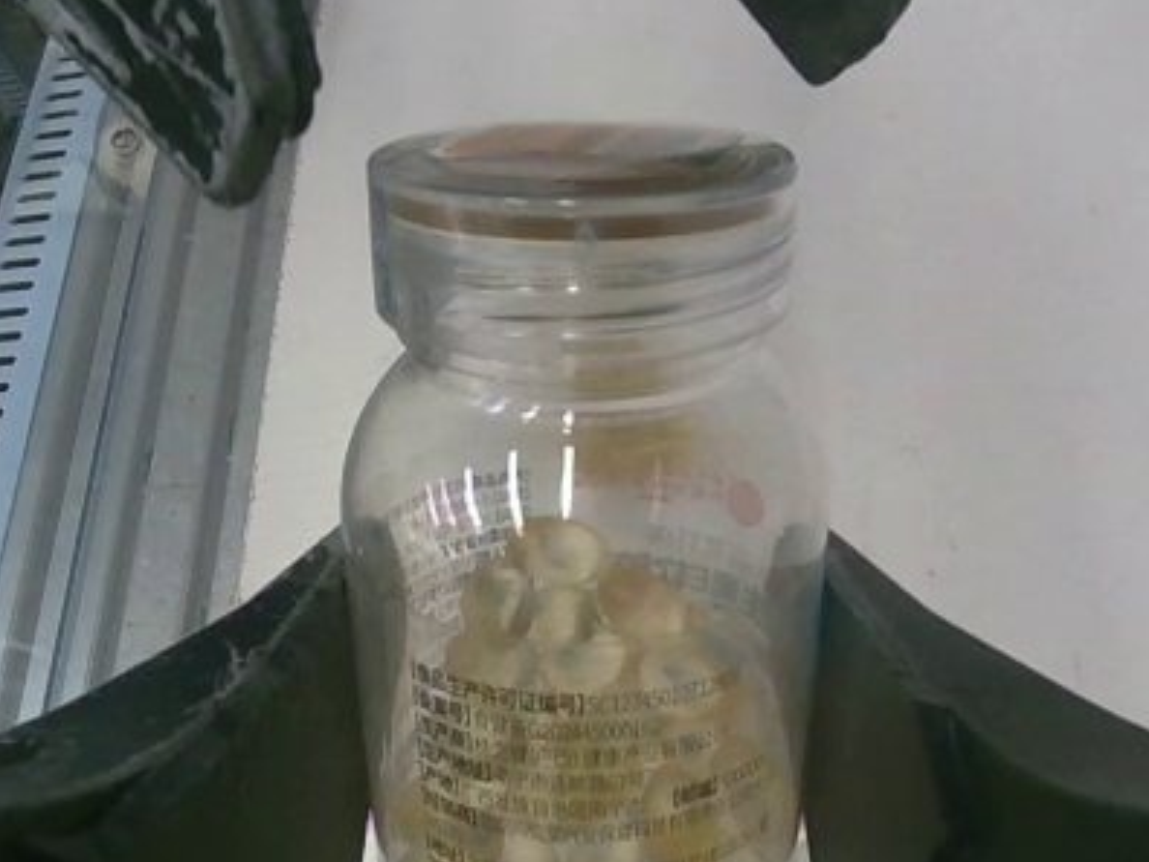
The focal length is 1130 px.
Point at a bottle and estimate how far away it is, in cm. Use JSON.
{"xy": [581, 509], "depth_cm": 9.9}
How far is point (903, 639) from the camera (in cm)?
10.2
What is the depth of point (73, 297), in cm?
44.3
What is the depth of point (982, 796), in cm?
7.4
